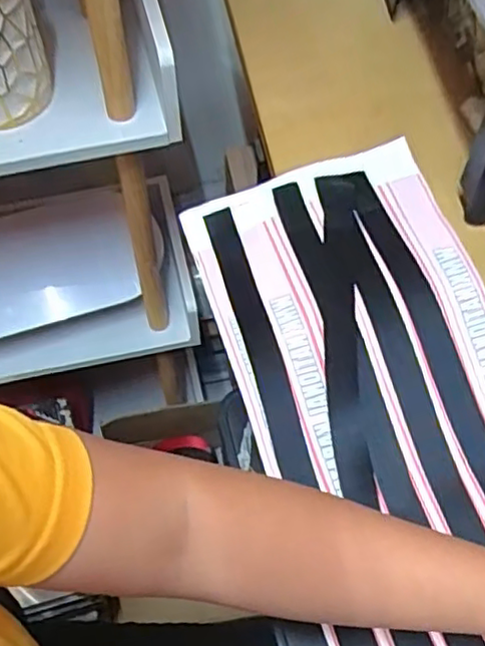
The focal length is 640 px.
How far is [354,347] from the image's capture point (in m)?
0.51

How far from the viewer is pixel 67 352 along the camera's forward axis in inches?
34.94

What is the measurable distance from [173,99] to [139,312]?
0.32 metres

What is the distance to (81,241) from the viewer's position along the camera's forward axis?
94.5cm

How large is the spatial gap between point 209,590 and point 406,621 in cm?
11.4

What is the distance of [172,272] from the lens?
865mm

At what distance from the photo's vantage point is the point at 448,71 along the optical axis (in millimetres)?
689

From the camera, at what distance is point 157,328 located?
0.89m

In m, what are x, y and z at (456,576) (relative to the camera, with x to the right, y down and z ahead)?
(0.117, 0.138, 0.331)

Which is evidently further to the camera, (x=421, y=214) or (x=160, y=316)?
(x=160, y=316)

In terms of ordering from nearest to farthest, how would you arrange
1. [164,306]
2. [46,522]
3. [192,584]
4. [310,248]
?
[46,522]
[192,584]
[310,248]
[164,306]

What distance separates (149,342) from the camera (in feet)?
2.92

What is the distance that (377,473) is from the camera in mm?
462

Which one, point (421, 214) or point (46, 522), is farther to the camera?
point (421, 214)

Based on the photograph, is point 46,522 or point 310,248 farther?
point 310,248

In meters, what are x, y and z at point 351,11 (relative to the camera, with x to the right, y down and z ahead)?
(0.109, -0.301, 0.762)

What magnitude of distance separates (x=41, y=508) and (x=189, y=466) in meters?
0.09

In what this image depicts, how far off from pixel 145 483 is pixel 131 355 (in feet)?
1.89

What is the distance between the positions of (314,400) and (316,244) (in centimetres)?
14.1

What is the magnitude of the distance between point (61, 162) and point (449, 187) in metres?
0.35

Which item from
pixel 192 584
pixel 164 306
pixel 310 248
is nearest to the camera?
pixel 192 584

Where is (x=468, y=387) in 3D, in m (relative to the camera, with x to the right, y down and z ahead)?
(0.175, 0.055, 0.508)

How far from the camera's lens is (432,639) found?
0.39 m
